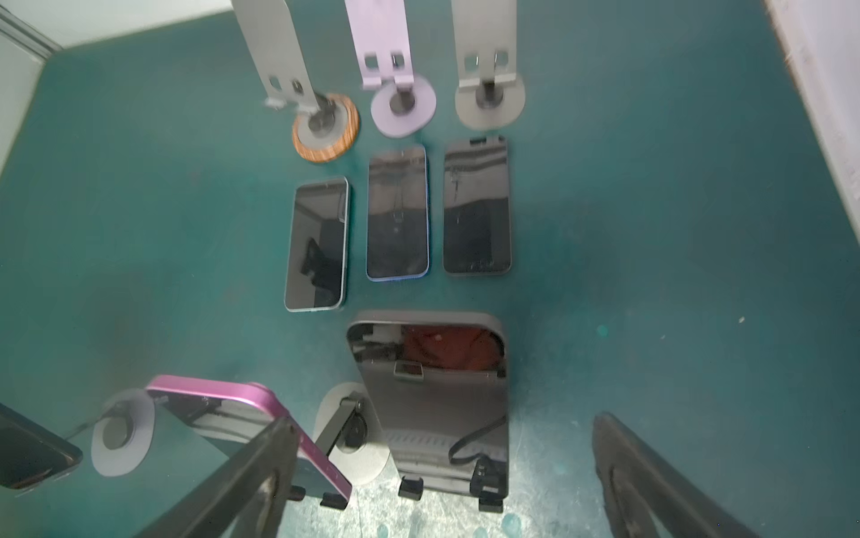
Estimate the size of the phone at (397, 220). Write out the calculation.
Actual size ≈ 14.7 cm
Edge pixels: (397, 150), (397, 279)
Apparent size = 279 − 150 = 129 px
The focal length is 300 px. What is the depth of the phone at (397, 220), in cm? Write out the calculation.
Depth = focal length × actual size / apparent size = 300 × 14.7 / 129 = 34.2 cm
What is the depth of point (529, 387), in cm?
27.5
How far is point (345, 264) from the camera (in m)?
0.337
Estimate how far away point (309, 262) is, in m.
0.346
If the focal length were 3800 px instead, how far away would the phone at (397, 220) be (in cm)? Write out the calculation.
Depth = focal length × actual size / apparent size = 3800 × 14.7 / 129 = 433.0 cm
